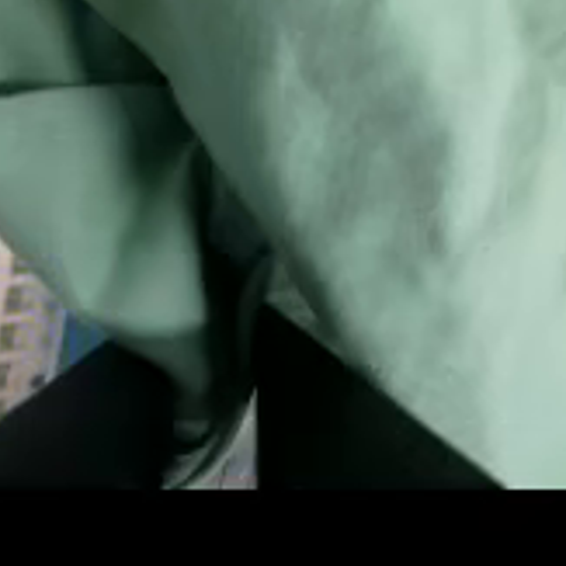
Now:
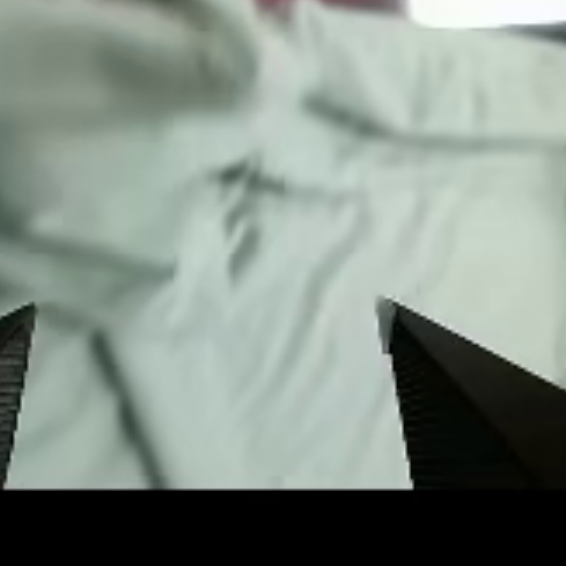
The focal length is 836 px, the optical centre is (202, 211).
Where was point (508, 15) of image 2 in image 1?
out of view
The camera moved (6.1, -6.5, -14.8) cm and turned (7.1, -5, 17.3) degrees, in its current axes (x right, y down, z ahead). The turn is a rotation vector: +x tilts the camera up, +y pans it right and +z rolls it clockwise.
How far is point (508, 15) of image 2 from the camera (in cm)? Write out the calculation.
In image 1: out of view, so can't triangulate
Estimated depth ≈ 39.8 cm
